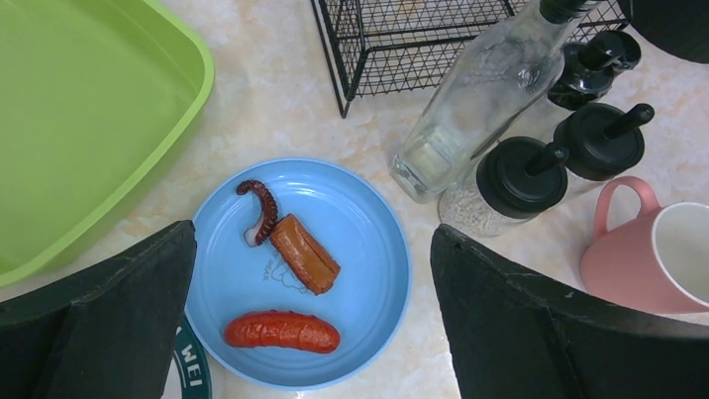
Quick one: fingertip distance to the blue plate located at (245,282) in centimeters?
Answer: About 24.7 cm
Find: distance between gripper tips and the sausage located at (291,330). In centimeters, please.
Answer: About 22.1 cm
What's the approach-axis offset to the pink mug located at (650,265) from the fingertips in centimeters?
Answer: About 7.5 cm
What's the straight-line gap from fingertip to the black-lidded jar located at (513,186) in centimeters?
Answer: About 22.5 cm
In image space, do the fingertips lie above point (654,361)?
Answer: Yes
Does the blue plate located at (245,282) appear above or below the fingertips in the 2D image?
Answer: Below
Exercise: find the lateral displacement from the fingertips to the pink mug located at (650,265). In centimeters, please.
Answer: Right: 25.7 cm
